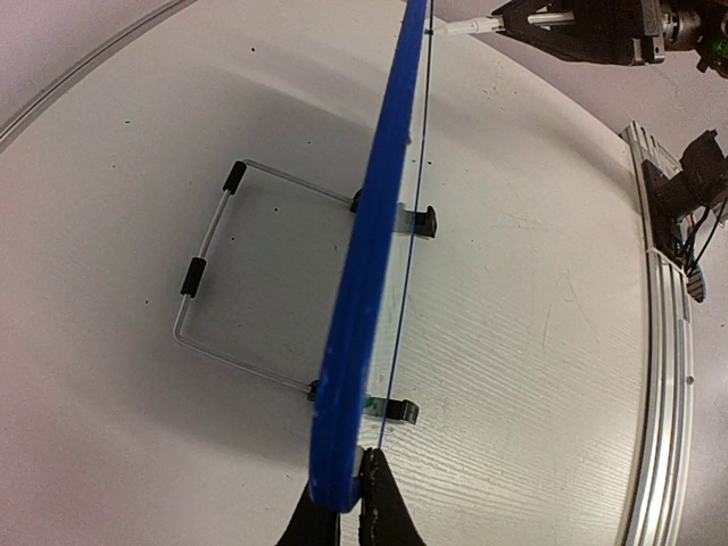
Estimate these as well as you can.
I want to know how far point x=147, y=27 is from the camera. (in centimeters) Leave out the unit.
36.7

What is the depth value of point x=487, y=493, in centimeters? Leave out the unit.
24.7

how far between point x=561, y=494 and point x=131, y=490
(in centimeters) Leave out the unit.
32.9

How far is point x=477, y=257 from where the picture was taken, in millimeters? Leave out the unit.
337

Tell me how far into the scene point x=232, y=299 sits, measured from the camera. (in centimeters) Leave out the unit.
26.1

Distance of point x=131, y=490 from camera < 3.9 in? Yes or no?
no

